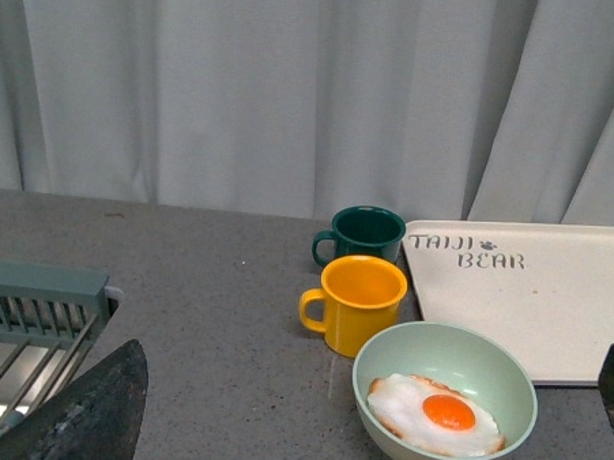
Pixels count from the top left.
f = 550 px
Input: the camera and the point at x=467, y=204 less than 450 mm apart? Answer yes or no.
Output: No.
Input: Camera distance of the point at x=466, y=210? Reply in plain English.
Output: I'd say 676 mm.
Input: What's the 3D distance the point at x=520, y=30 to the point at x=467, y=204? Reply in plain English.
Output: Roughly 206 mm in a straight line.
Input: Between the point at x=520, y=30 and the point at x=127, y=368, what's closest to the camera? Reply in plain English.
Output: The point at x=127, y=368, I think.
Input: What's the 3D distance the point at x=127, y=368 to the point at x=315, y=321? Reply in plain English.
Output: Roughly 414 mm.
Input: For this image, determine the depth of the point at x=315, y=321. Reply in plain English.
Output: I'd estimate 497 mm.
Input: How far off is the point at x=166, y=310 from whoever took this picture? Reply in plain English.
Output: It's about 538 mm away.
